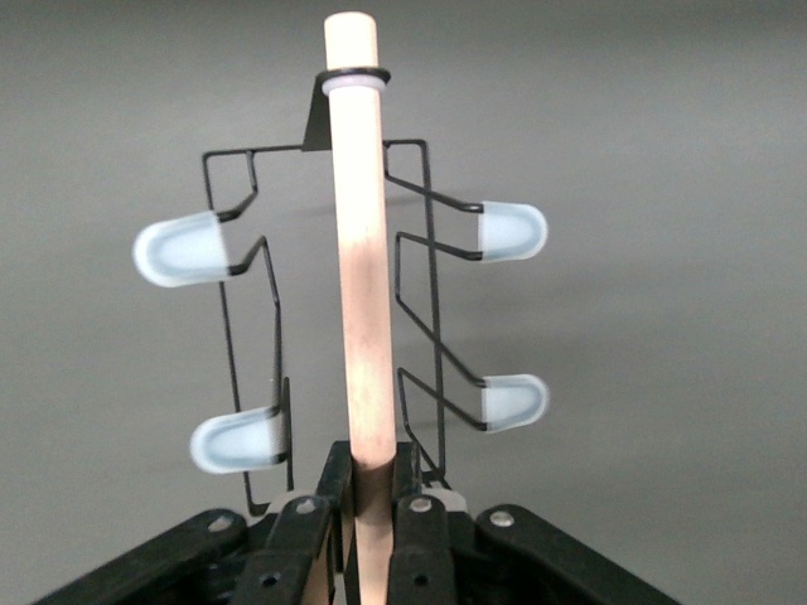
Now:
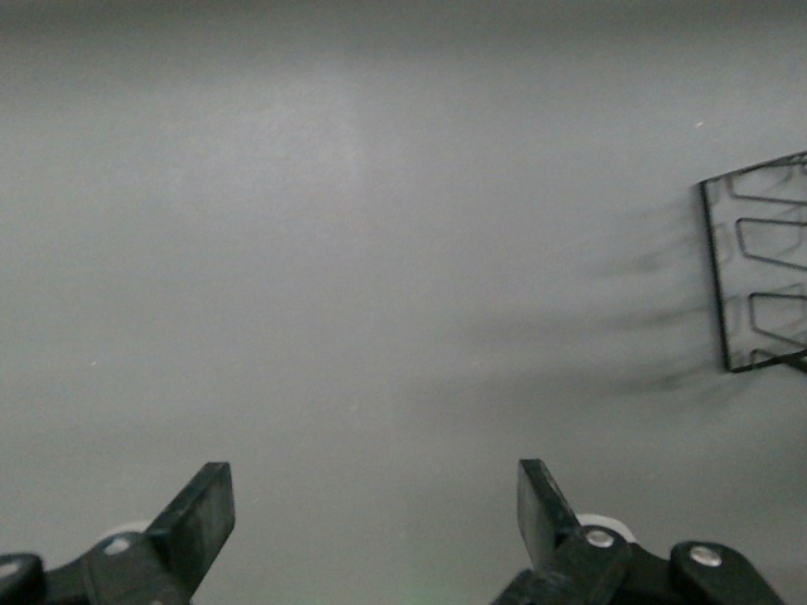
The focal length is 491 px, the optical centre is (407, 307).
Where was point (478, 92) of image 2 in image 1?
[711, 76]
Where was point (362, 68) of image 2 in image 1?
[593, 49]
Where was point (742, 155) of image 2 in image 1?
out of view
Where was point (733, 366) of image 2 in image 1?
out of view
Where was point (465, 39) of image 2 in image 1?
[703, 18]
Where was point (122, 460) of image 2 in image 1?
[300, 484]
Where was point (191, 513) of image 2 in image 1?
on the gripper
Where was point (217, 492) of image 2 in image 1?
on the gripper
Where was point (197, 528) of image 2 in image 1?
on the gripper
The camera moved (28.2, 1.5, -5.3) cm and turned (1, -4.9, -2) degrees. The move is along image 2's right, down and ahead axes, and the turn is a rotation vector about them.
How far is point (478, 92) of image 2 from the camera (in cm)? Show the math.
Match in image 1: (711, 76)
Lens distortion: small
Without the rotation = (711, 76) rotated by (-1, 4.9, 2) degrees = (778, 85)
Shift in x = 778 - 478 = 300 px
Pixels from centre = 778 - 407 = 371 px
Depth = (focal length * move right - pixels from centre * move ahead) / shift = (491 * 28.2 - 371 * (-5.3)) / 300 = (13846.2 - (-1966.3)) / 300 = 15812.5 / 300 = 52.7 cm
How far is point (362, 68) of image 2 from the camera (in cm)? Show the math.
Match in image 1: (593, 49)
Lens distortion: small
Without the rotation = (593, 49) rotated by (-1, 4.9, 2) degrees = (650, 58)
Shift in x = 650 - 362 = 288 px
Pixels from centre = 650 - 407 = 243 px
Depth = (focal length * move right - pixels from centre * move ahead) / shift = (491 * 28.2 - 243 * (-5.3)) / 288 = (13846.2 - (-1287.9)) / 288 = 15134.1 / 288 = 52.5 cm
